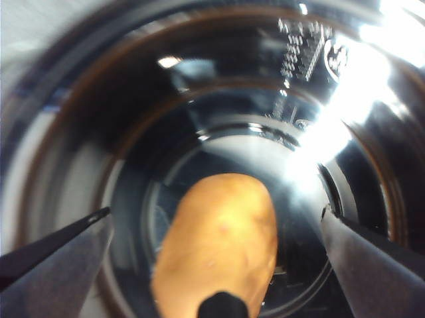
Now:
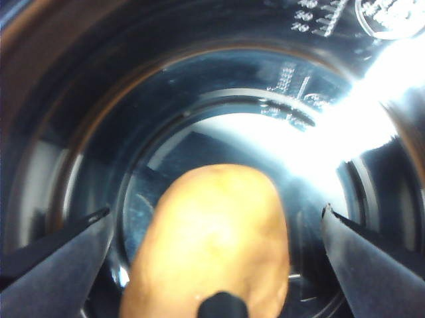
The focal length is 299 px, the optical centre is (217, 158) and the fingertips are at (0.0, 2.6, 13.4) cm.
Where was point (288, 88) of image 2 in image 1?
[281, 116]
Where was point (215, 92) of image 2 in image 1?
[223, 119]
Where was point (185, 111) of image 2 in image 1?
[201, 135]
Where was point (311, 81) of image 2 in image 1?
[299, 113]
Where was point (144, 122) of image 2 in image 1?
[167, 141]
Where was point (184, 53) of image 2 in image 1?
[203, 88]
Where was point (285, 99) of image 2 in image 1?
[279, 125]
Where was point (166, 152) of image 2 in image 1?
[183, 166]
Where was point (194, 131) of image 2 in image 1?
[205, 150]
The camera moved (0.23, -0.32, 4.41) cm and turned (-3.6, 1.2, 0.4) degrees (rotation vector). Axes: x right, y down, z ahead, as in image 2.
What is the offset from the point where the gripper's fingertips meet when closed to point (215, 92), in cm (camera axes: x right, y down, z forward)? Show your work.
Match in image 1: (223, 119)
Lens distortion: small
Without the rotation = (223, 119) rotated by (3.6, -1.2, -0.4) degrees = (216, 100)
Parallax in y = 100 − 92 = 8 px, too small to triangulate
Estimated depth ≈ 17.4 cm
Right of the camera = (x − centre x) × depth ÷ focal length = (215 − 217) × 17.4 ÷ 299 = -0.1 cm
Down from the camera = (y − centre y) × depth ÷ focal length = (92 − 158) × 17.4 ÷ 299 = -3.8 cm
From the fingertips = (right, down, depth) − fingertips = (-0.1, -3.8, 17.4) − (0.0, 2.6, 13.4) = (-0.1, -6.4, 4.0) cm
Would the fingertips close on that exact spot? no
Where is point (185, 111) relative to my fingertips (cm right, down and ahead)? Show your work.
Match in image 1: (201, 135)
Lens distortion: small
Without the rotation = (201, 135) rotated by (3.6, -1.2, -0.4) degrees = (194, 116)
Parallax in x = 194 − 185 = 9 px, too small to triangulate
Estimated depth ≈ 18.0 cm
Right of the camera = (x − centre x) × depth ÷ focal length = (185 − 217) × 18.0 ÷ 299 = -1.9 cm
Down from the camera = (y − centre y) × depth ÷ focal length = (111 − 158) × 18.0 ÷ 299 = -2.8 cm
From the fingertips = (right, down, depth) − fingertips = (-1.9, -2.8, 18.0) − (0.0, 2.6, 13.4) = (-1.9, -5.4, 4.6) cm
Would the fingertips close on that exact spot? no
